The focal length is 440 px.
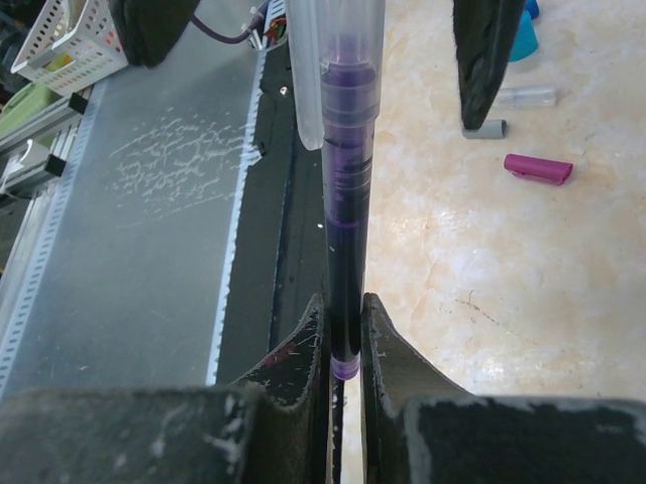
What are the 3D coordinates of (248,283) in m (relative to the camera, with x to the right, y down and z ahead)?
(-0.063, 0.036, 0.382)

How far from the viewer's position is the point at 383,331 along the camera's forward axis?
108mm

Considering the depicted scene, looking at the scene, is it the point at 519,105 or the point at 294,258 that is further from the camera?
the point at 294,258

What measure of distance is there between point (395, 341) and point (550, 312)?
18.3 cm

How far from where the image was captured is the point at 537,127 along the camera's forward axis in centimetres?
28.8

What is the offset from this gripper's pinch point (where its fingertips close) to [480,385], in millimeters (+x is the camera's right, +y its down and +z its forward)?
(84, 63, 100)

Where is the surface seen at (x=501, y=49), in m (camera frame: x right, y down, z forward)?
(0.028, -0.030, 0.067)

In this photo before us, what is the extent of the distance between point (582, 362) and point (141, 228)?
456mm

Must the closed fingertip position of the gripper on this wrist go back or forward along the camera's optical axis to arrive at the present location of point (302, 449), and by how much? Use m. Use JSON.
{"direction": "back", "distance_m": 0.098}

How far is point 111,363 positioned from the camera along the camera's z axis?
45.3cm

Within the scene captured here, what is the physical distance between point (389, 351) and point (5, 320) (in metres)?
0.691

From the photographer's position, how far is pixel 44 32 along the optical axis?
80.8 centimetres

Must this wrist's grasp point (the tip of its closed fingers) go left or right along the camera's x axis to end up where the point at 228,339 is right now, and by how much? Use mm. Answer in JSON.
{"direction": "left", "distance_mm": 87}

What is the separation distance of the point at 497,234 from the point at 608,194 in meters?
0.069

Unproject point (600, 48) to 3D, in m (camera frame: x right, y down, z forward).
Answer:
(0.190, -0.133, 0.282)

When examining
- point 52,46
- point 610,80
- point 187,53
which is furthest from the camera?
point 52,46

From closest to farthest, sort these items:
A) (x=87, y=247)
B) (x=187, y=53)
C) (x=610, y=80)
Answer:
(x=610, y=80) < (x=87, y=247) < (x=187, y=53)

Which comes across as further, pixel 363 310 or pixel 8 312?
pixel 8 312

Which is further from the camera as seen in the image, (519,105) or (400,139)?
(400,139)

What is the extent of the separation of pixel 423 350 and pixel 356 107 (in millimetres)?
227

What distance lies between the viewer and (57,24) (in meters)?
0.826

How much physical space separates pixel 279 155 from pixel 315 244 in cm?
11.1

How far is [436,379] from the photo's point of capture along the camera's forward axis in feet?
0.258

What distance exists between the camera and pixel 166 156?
1.780 ft

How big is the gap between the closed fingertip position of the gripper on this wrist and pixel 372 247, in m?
0.184

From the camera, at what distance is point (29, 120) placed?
0.802 m

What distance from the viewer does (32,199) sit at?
73.3 centimetres
